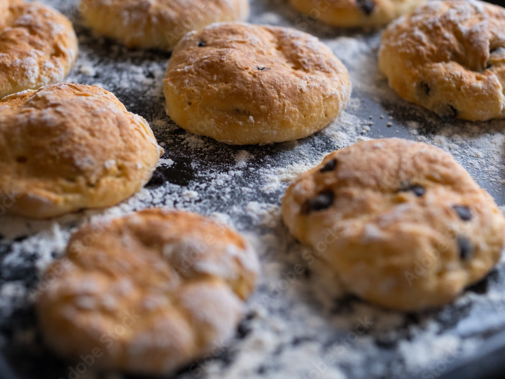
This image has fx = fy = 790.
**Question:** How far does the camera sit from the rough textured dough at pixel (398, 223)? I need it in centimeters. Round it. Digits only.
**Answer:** 25

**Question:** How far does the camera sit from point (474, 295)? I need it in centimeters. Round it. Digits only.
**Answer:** 25

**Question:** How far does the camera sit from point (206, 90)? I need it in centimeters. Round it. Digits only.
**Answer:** 31

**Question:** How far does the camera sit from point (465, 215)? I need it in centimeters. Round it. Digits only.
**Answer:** 26

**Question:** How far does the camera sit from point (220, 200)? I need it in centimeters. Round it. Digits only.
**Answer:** 29

